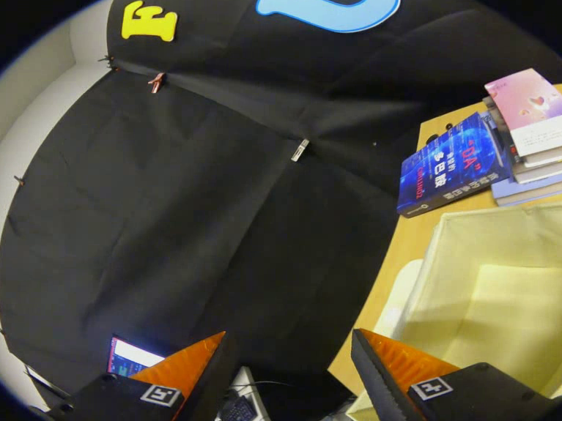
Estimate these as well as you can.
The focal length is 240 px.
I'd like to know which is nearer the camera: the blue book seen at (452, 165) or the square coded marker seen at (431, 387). The square coded marker.
